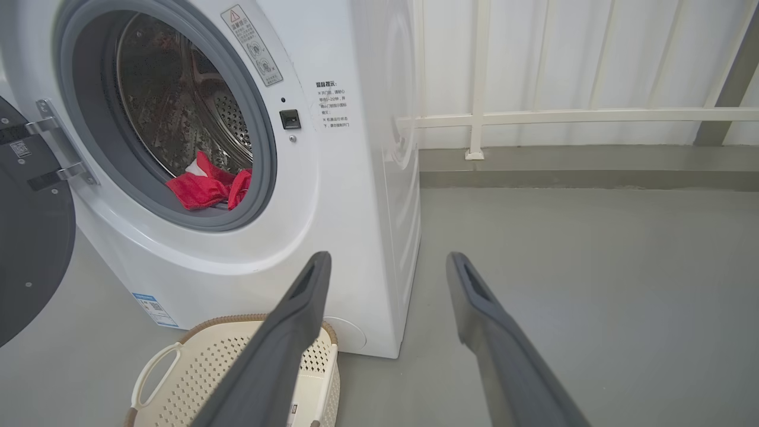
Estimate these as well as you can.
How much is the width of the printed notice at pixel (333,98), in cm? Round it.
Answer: 3cm
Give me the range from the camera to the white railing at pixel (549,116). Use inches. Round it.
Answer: 35in
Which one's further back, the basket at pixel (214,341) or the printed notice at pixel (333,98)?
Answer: the basket
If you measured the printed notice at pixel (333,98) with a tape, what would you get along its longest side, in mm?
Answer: 45mm
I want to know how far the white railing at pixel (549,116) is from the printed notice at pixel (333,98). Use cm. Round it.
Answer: 85cm
